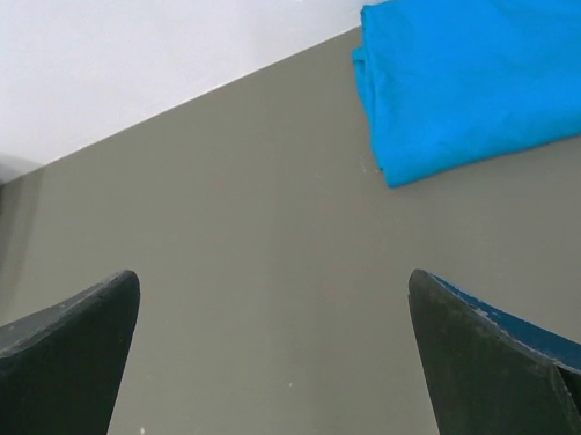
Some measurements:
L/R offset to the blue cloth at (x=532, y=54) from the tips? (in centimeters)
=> Right: 21.1 cm
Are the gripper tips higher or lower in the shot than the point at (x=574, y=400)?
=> Higher
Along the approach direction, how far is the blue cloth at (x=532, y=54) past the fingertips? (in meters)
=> 0.263 m
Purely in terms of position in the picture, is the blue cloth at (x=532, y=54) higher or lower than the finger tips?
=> Higher
